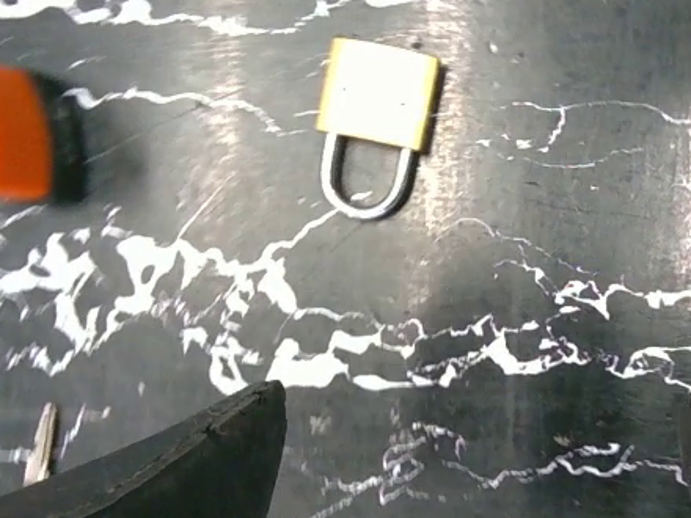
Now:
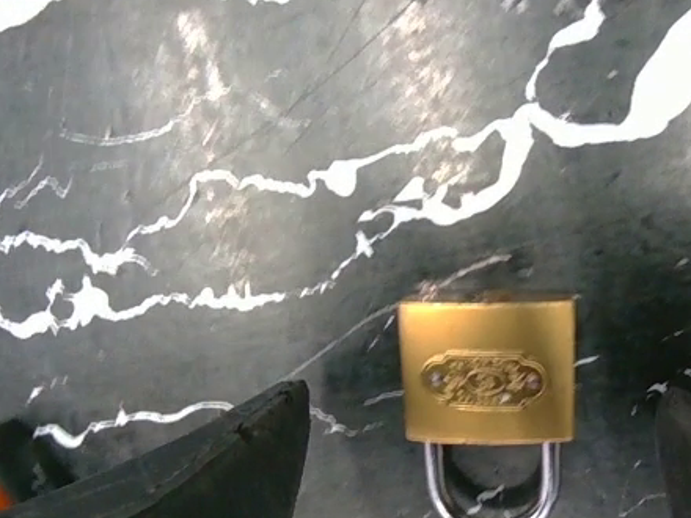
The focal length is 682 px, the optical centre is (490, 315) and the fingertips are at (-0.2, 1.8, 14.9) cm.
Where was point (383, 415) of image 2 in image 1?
[305, 123]
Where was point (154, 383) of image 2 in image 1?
[160, 72]
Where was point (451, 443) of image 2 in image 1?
[346, 136]
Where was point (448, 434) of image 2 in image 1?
[343, 126]
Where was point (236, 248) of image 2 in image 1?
out of view
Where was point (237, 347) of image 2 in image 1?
[223, 58]
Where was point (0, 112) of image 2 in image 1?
out of view
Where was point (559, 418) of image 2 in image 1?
[416, 134]
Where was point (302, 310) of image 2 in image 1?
[270, 43]
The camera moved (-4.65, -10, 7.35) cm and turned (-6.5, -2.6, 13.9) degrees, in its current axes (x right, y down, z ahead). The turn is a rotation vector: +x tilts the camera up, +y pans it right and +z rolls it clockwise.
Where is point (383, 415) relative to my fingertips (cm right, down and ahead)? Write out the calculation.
In image 1: (305, 123)
Lens distortion: small
Without the rotation = (305, 123) rotated by (6.5, 2.6, -13.9) degrees = (281, 89)
Parallax in y = 89 - 415 = -326 px
Pixels from centre = 89 - 315 = -226 px
Depth = (focal length * move down - pixels from centre * move ahead) / parallax = (682 * (-10) - (-226) * 7.35) / (-326) = (-6820 - (-1661.1)) / (-326) = -5158.9 / (-326) = 15.8 cm
Right of the camera = (x - centre x) * depth / focal length = (383 - 490) * 15.8 / 682 = -2.5 cm
Down from the camera = (y - centre y) * depth / focal length = (415 - 315) * 15.8 / 682 = 2.3 cm
Offset = (right, down, depth) - fingertips = (-2.5, 2.3, 15.8) - (-0.2, 1.8, 14.9) = (-2.3, 0.5, 0.9) cm
If I closed now, would that point be between the fingertips? maybe
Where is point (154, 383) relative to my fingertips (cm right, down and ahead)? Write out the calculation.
In image 1: (160, 72)
Lens distortion: small
Without the rotation = (160, 72) rotated by (6.5, 2.6, -13.9) degrees = (126, 75)
Parallax in y = 75 - 383 = -308 px
Pixels from centre = 75 - 315 = -240 px
Depth = (focal length * move down - pixels from centre * move ahead) / parallax = (682 * (-10) - (-240) * 7.35) / (-308) = (-6820 - (-1764)) / (-308) = -5056 / (-308) = 16.4 cm
Right of the camera = (x - centre x) * depth / focal length = (154 - 490) * 16.4 / 682 = -8.1 cm
Down from the camera = (y - centre y) * depth / focal length = (383 - 315) * 16.4 / 682 = 1.6 cm
Offset = (right, down, depth) - fingertips = (-8.1, 1.6, 16.4) - (-0.2, 1.8, 14.9) = (-7.9, -0.2, 1.5) cm
If I closed now, would that point be between the fingertips? no
